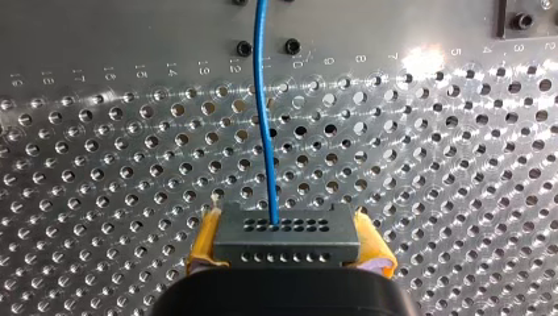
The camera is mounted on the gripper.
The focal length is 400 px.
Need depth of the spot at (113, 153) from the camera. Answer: Roughly 267 mm.
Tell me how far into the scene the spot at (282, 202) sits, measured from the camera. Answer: Roughly 280 mm.
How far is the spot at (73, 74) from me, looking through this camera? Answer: Roughly 253 mm.
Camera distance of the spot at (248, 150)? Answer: Roughly 268 mm.
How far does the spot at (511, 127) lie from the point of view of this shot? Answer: Roughly 267 mm.
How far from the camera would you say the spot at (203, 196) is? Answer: Roughly 277 mm.
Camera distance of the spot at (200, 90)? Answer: Roughly 257 mm.
